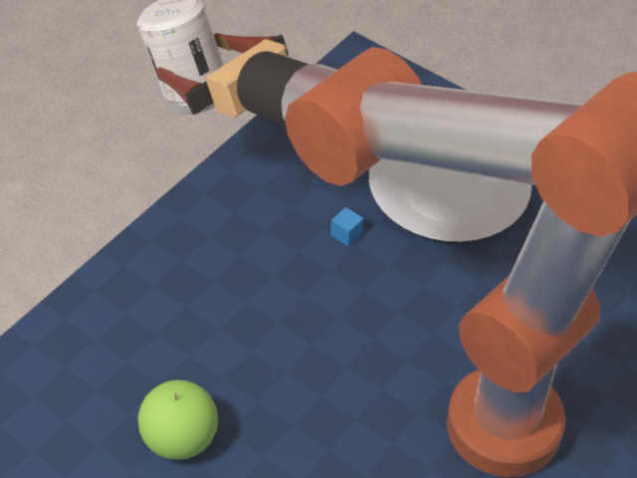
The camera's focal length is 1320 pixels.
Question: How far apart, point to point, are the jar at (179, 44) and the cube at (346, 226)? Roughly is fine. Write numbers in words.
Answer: One foot.

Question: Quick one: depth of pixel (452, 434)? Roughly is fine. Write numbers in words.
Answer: Five feet.

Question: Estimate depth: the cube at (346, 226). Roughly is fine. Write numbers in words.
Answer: Five feet.

